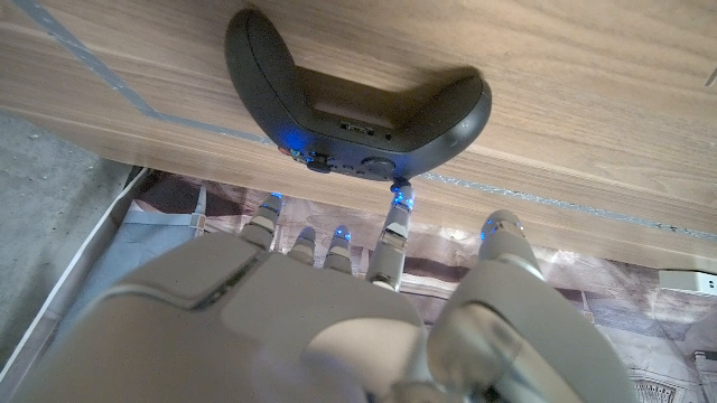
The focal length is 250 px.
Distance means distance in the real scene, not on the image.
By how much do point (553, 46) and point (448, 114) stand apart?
0.056 metres

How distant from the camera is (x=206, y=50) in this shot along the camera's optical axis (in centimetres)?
16.7

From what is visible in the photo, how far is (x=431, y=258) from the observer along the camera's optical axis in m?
0.540

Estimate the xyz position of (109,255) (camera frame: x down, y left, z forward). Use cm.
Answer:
(7.3, 43.7, 42.8)

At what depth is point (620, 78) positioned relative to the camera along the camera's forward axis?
137 millimetres

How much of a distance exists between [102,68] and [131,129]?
0.146 metres

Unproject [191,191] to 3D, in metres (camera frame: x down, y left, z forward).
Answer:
(-0.035, 0.360, 0.521)

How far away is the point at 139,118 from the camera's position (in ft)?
0.938

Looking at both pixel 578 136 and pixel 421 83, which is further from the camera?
pixel 578 136

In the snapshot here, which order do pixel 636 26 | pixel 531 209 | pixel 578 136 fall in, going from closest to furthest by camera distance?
1. pixel 636 26
2. pixel 578 136
3. pixel 531 209

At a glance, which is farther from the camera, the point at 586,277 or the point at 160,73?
the point at 586,277

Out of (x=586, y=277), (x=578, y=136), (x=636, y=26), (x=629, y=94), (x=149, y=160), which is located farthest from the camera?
(x=586, y=277)

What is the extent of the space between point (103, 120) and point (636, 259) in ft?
3.324

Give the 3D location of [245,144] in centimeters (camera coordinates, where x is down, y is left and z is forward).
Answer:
(-7.5, 14.6, 31.1)

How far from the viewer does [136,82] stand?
21.6 cm

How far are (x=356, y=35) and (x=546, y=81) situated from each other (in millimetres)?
113

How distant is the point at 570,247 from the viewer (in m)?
0.576

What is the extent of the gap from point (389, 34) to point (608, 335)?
2.803ft

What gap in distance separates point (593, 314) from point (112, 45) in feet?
3.095

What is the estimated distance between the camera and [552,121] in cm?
17.8

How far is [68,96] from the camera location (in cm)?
26.6

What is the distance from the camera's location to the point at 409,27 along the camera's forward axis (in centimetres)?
12.8

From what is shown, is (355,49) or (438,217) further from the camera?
(438,217)
